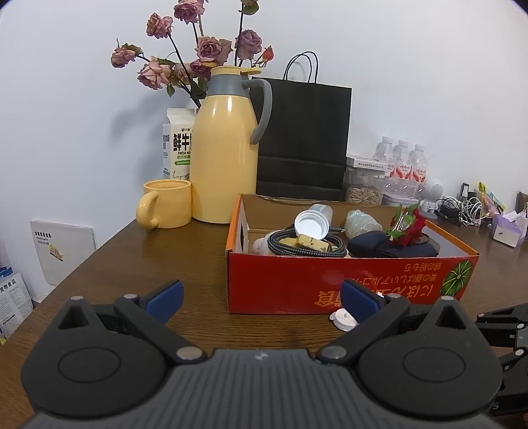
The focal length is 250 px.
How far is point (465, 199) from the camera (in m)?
0.67
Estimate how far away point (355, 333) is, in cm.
6.9
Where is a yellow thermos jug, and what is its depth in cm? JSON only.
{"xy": [224, 148], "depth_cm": 43.4}
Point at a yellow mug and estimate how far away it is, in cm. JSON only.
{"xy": [165, 205], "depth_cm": 41.8}
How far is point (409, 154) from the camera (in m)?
0.67
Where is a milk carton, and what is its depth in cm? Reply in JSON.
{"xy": [177, 145], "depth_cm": 50.5}
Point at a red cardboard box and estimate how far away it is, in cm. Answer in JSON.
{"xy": [297, 280], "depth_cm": 22.1}
